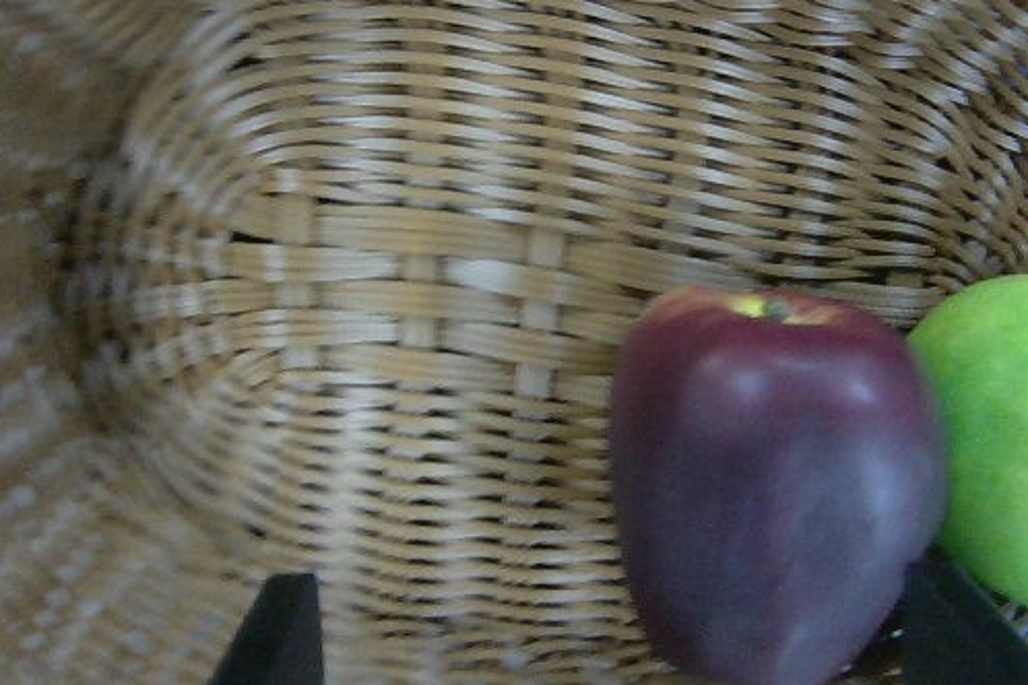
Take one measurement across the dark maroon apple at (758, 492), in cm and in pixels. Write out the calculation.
Real size ~ 7.0 cm
Endpoints: (614, 492), (946, 492)
Size in the image = 946 - 614 = 332 px
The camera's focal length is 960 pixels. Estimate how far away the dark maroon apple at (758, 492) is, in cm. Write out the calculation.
Depth = focal length * real size / size in the image = 960 * 7.0 / 332 = 20.2 cm
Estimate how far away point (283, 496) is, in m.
0.247
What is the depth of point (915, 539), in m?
0.193
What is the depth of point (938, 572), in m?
0.137
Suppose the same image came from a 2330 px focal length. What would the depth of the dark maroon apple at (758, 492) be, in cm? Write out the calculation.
Depth = focal length * real size / size in the image = 2330 * 7.0 / 332 = 49.1 cm
